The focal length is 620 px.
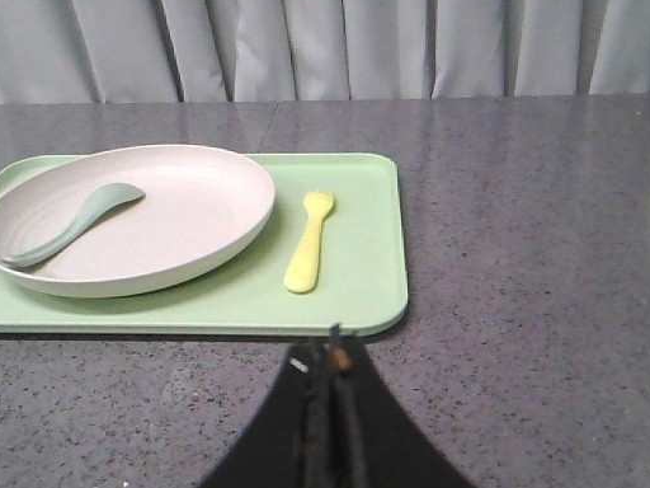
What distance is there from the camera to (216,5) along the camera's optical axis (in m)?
0.75

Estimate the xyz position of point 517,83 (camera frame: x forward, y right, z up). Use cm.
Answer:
(76.2, 23.4, 19.6)

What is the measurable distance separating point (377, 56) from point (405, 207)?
11.84 inches

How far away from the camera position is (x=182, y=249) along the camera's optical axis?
1.560 ft

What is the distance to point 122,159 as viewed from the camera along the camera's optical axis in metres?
0.57

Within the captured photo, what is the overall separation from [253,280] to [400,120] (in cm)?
34.7

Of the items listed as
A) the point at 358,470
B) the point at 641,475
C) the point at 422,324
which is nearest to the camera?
the point at 358,470

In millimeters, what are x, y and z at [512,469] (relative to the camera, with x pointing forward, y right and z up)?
(304, 88, -106)

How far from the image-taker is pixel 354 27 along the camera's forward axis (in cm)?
73.6

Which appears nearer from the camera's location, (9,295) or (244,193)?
(9,295)

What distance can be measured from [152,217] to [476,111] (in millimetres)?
407

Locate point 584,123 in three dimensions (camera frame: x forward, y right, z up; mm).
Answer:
(680, 280, 130)

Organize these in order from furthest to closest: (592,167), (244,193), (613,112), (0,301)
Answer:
(613,112)
(592,167)
(244,193)
(0,301)

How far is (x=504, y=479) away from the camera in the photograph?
11.78 inches

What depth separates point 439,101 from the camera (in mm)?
765

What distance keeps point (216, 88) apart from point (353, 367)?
0.74 meters

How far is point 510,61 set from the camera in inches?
29.87

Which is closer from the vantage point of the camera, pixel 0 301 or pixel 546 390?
pixel 546 390

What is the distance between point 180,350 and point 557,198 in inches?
13.32

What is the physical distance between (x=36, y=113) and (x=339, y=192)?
0.45 m

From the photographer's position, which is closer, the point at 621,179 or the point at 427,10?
the point at 621,179

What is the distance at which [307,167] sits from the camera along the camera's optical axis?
0.60 m

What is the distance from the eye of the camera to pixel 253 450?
7.9 cm
